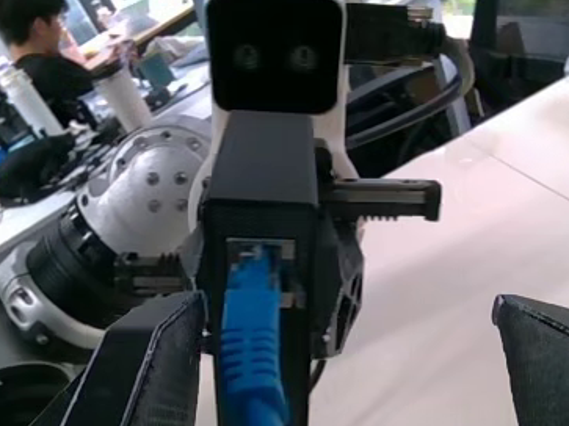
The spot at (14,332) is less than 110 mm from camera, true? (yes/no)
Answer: no
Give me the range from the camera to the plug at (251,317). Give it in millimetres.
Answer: In camera coordinates, the plug at (251,317) has a depth of 110 mm.
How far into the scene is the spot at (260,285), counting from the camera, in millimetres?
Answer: Along the camera's viewing axis, the spot at (260,285) is 124 mm out.
